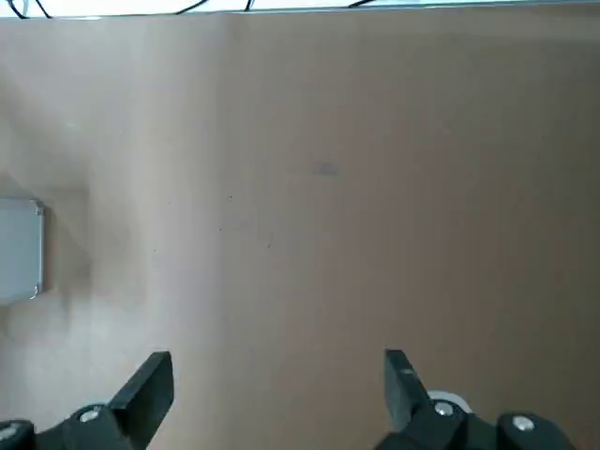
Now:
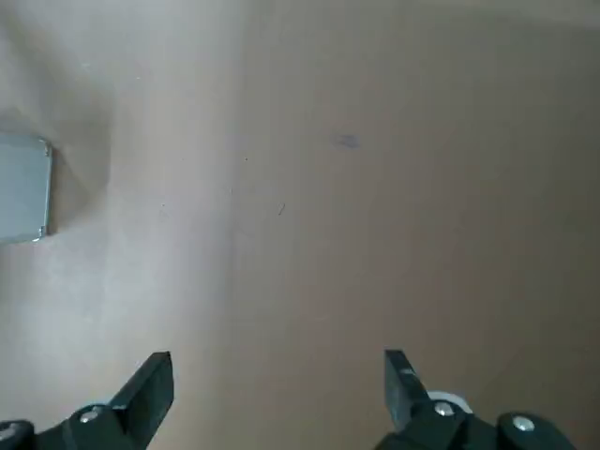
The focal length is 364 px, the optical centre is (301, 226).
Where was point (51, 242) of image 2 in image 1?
[47, 298]
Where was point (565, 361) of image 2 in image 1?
[566, 359]
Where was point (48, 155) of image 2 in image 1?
[39, 213]
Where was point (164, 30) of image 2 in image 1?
[140, 86]
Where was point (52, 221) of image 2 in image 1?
[47, 278]
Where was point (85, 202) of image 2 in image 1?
[78, 256]
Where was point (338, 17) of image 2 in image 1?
[301, 56]
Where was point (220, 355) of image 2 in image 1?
[223, 392]
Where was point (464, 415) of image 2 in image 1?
on the gripper
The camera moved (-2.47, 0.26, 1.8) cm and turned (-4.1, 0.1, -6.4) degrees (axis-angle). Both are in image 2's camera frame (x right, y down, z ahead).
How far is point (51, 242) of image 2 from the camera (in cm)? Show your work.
Match in image 1: (47, 298)
Lens distortion: small
Corrected for the turn = (47, 298) rotated by (4.1, -0.1, 6.4) degrees = (43, 243)
Disparity in x = 43 - 51 = -8 px, too small to triangulate
Estimated depth: about 60.4 cm
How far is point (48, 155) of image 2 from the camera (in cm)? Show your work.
Match in image 1: (39, 213)
Lens distortion: small
Corrected for the turn = (39, 213) rotated by (4.1, -0.1, 6.4) degrees = (40, 157)
Disparity in x = 40 - 48 = -8 px, too small to triangulate
Estimated depth: about 57.2 cm
